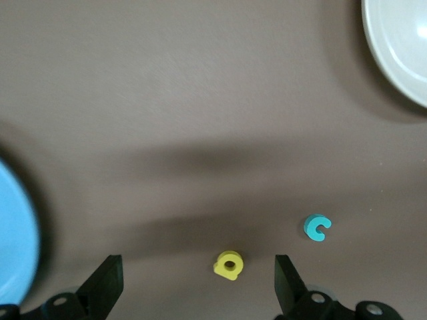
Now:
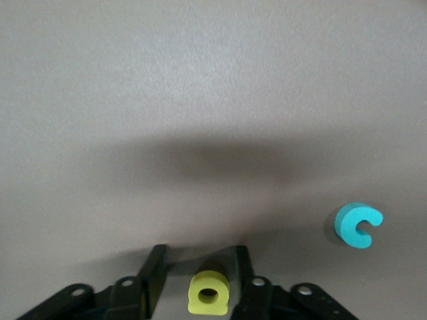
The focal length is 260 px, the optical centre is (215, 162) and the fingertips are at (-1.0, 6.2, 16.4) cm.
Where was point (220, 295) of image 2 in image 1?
[235, 268]
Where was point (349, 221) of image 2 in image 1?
[312, 225]
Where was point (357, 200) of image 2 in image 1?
[318, 212]
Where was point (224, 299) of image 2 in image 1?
[238, 271]
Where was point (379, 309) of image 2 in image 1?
[327, 279]
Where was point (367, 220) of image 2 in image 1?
[322, 224]
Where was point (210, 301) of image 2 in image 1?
[230, 269]
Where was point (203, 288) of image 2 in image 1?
[228, 260]
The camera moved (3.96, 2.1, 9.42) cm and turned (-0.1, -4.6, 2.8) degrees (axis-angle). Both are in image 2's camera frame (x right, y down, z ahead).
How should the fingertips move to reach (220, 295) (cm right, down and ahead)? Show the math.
Same point in image 1: (235, 268)
Lens distortion: small
Corrected for the turn = (235, 268) rotated by (0.1, 4.6, -2.8) degrees = (261, 267)
Shift in x = 261 - 220 = 41 px
Pixels from centre = 261 - 215 = 46 px
Depth = (focal length * move right - pixels from centre * move ahead) / shift = (260 * 3.96 - 46 * 9.42) / 41 = (1029.6 - 433.32) / 41 = 596.28 / 41 = 14.5 cm
Right of the camera = (x - centre x) * depth / focal length = (220 - 215) * 14.5 / 260 = 0.3 cm
Down from the camera = (y - centre y) * depth / focal length = (295 - 162) * 14.5 / 260 = 7.4 cm
Offset = (right, down, depth) - fingertips = (0.3, 7.4, 14.5) - (-1.0, 6.2, 16.4) = (1.3, 1.2, -1.9) cm
Would closing now pinch that exact spot? maybe
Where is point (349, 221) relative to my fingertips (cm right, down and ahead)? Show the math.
Same point in image 1: (312, 225)
Lens distortion: small
Corrected for the turn = (312, 225) rotated by (0.1, 4.6, -2.8) degrees = (340, 221)
Shift in x = 340 - 349 = -9 px, too small to triangulate
Depth ≈ 14.6 cm
Right of the camera = (x - centre x) * depth / focal length = (349 - 215) * 14.6 / 260 = 7.5 cm
Down from the camera = (y - centre y) * depth / focal length = (221 - 162) * 14.6 / 260 = 3.3 cm
Offset = (right, down, depth) - fingertips = (7.5, 3.3, 14.6) - (-1.0, 6.2, 16.4) = (8.5, -2.9, -1.8) cm
Would closing now pinch that exact spot? no
